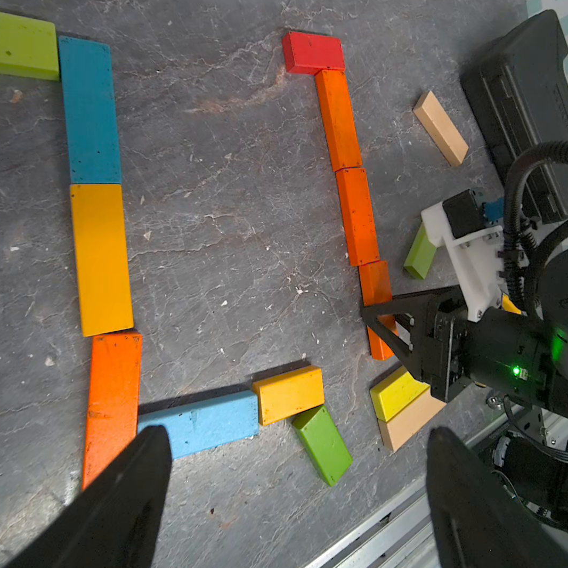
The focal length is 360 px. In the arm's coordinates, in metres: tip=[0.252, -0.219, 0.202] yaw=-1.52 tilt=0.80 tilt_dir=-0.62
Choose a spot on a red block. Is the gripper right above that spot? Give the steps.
Red block: pixel (313, 51)
Going straight down, the gripper lands at: (152, 351)
Error right in the image ≈ 0.127 m
Error up in the image ≈ 0.248 m
Image right, in the arm's axes = (cos(yaw), sin(yaw)) = (cos(-1.52), sin(-1.52)) = (0.051, -0.999)
Image up, in the arm's axes = (-sin(yaw), cos(yaw)) = (0.999, 0.051)
Move = error right · image right + error up · image up = 0.127 · (0.051, -0.999) + 0.248 · (0.999, 0.051) = (0.254, -0.114) m
Goal = tip + move = (0.252, -0.219) + (0.254, -0.114) = (0.506, -0.333) m
Length of the move = √(0.254² + (-0.114)²) = 0.278 m
Lined up (within 0.02 m)? 0.278 ≥ 0.02, so no
